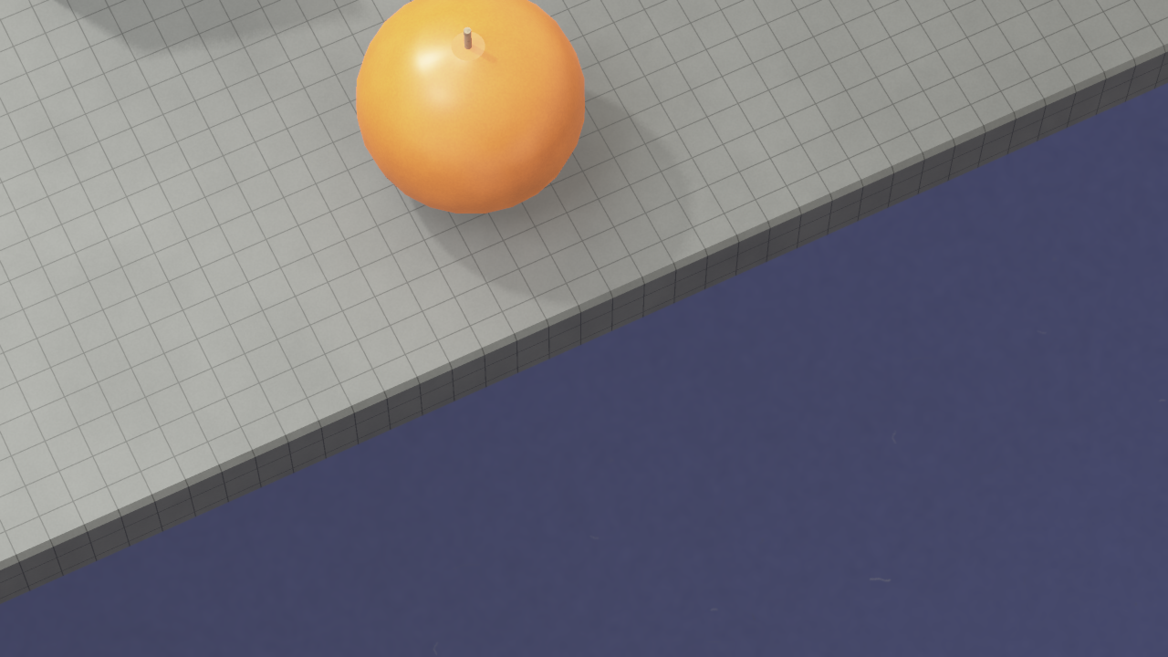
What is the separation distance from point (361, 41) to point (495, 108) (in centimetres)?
10.5

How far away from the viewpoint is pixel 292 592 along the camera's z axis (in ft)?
6.473

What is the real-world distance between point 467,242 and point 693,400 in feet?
2.714

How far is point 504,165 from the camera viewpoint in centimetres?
116.3

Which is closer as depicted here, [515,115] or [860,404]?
[515,115]

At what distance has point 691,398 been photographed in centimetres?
202.6

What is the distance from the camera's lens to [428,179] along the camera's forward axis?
116.8 centimetres

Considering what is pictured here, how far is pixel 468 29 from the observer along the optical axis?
115.0 centimetres

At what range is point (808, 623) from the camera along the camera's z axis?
1.966 meters

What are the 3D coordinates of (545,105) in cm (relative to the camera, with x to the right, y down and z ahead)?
(-1.3, -7.4, 116.3)

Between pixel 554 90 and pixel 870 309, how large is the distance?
0.906 meters

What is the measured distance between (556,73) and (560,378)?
2.860 ft

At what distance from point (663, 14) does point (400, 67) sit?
0.126m

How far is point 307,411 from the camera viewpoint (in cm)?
118.0

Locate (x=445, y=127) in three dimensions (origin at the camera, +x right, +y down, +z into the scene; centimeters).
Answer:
(-4.5, -6.6, 115.5)

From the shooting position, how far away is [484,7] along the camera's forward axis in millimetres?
1168

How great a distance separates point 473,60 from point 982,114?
0.191m

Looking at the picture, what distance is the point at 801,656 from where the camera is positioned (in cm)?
195.8

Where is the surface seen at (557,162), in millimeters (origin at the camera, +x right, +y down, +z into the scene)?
(-9, -56, 1179)
